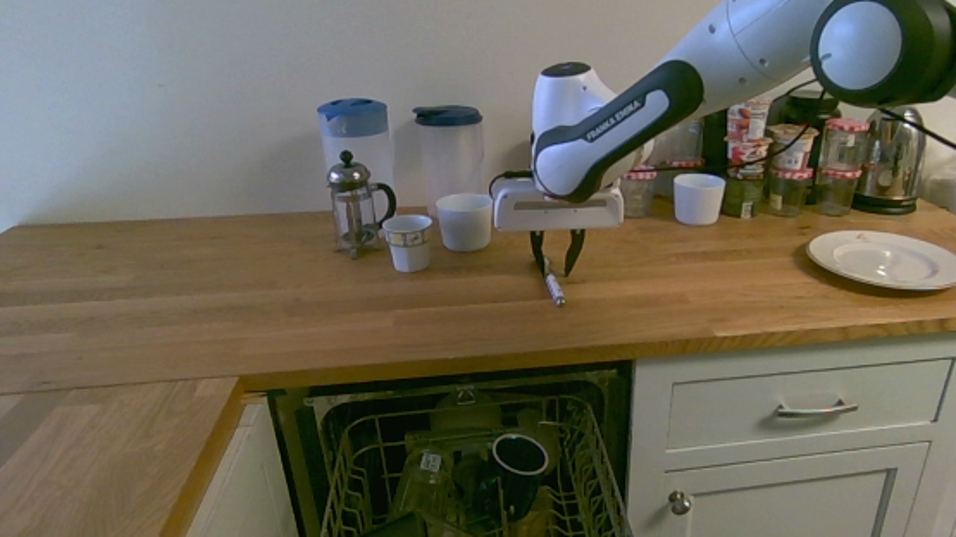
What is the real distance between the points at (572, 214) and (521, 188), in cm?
9.1
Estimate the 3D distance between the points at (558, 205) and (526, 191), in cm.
5.7
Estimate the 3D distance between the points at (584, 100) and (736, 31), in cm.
25.6
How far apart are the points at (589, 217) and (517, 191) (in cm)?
12.1
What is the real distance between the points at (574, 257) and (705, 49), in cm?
45.9
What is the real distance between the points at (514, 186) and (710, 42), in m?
0.391
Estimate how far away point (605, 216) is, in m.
1.060
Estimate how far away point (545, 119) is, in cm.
93.5
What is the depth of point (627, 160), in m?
0.889
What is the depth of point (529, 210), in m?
1.041
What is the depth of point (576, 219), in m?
1.058
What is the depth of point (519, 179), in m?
1.024
